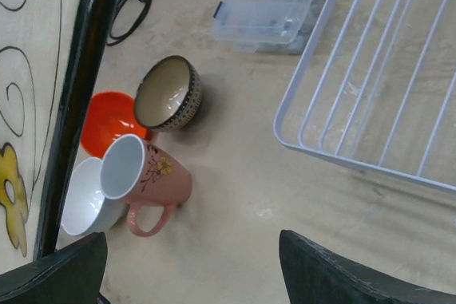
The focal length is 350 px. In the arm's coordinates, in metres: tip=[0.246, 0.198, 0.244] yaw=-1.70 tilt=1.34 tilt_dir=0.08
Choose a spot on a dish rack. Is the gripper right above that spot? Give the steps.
Dish rack: pixel (403, 107)
Where the gripper would land: (189, 233)
Gap right in the picture: about 0.078 m
Gap up in the picture: about 0.153 m
Picture right, in the arm's axes = (cos(yaw), sin(yaw)) = (cos(-1.70), sin(-1.70)) = (-0.129, -0.992)
Picture up, in the arm's axes = (-sin(yaw), cos(yaw)) = (0.992, -0.129)
Move = gap right * picture right + gap up * picture up = 0.078 * (-0.129, -0.992) + 0.153 * (0.992, -0.129) = (0.142, -0.097) m
Target = tip + move = (0.246, 0.198) + (0.142, -0.097) = (0.388, 0.101) m
Distance to move = sqrt(0.142^2 + (-0.097)^2) = 0.172 m
Lined up (within 0.02 m)? 0.172 >= 0.02, so no
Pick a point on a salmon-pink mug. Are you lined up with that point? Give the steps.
Salmon-pink mug: pixel (144, 177)
Where the gripper would land: (189, 233)
Gap right in the picture: about -0.174 m
Gap up in the picture: about 0.124 m
Picture right, in the arm's axes = (cos(yaw), sin(yaw)) = (cos(-1.70), sin(-1.70)) = (-0.129, -0.992)
Picture up, in the arm's axes = (-sin(yaw), cos(yaw)) = (0.992, -0.129)
Move = gap right * picture right + gap up * picture up = -0.174 * (-0.129, -0.992) + 0.124 * (0.992, -0.129) = (0.145, 0.157) m
Target = tip + move = (0.246, 0.198) + (0.145, 0.157) = (0.391, 0.355) m
Distance to move = sqrt(0.145^2 + 0.157^2) = 0.214 m
Lined up (within 0.02 m)? 0.214 >= 0.02, so no
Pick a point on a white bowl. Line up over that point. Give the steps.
White bowl: pixel (79, 217)
Where the gripper would land: (189, 233)
Gap right in the picture: about -0.380 m
Gap up in the picture: about 0.136 m
Picture right, in the arm's axes = (cos(yaw), sin(yaw)) = (cos(-1.70), sin(-1.70)) = (-0.129, -0.992)
Picture up, in the arm's axes = (-sin(yaw), cos(yaw)) = (0.992, -0.129)
Move = gap right * picture right + gap up * picture up = -0.380 * (-0.129, -0.992) + 0.136 * (0.992, -0.129) = (0.184, 0.359) m
Target = tip + move = (0.246, 0.198) + (0.184, 0.359) = (0.430, 0.557) m
Distance to move = sqrt(0.184^2 + 0.359^2) = 0.403 m
Lined up before moving (within 0.02 m)? 0.403 >= 0.02, so no
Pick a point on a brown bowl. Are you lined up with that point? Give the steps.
Brown bowl: pixel (168, 99)
Where the gripper would land: (189, 233)
Gap right in the picture: about -0.175 m
Gap up in the picture: about 0.254 m
Picture right, in the arm's axes = (cos(yaw), sin(yaw)) = (cos(-1.70), sin(-1.70)) = (-0.129, -0.992)
Picture up, in the arm's axes = (-sin(yaw), cos(yaw)) = (0.992, -0.129)
Move = gap right * picture right + gap up * picture up = -0.175 * (-0.129, -0.992) + 0.254 * (0.992, -0.129) = (0.275, 0.141) m
Target = tip + move = (0.246, 0.198) + (0.275, 0.141) = (0.521, 0.339) m
Distance to move = sqrt(0.275^2 + 0.141^2) = 0.309 m
Lined up (within 0.02 m)? 0.309 >= 0.02, so no
